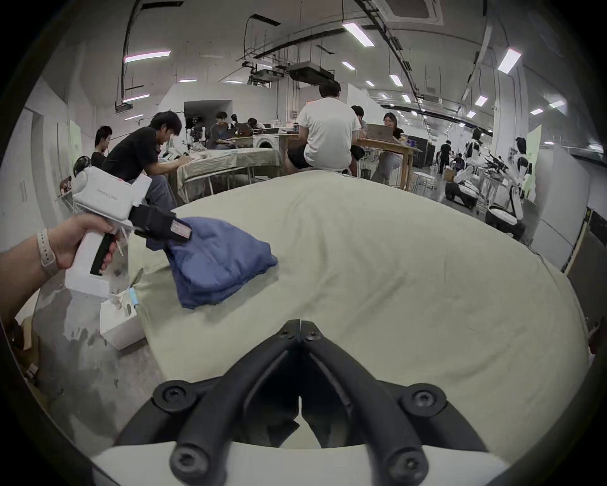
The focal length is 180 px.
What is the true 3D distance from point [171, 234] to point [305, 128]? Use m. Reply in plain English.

The actual distance between point [171, 234] and point [305, 128] is close to 1.531 m.

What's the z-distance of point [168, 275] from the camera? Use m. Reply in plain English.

The camera is separated from point [168, 275] by 0.294 m.

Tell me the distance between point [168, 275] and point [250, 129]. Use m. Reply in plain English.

The segment joining point [168, 275] and point [250, 129] has a length of 3.041 m.

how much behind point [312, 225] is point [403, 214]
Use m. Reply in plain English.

The camera's distance to point [403, 214] is greater than its distance to point [312, 225] by 0.108 m.

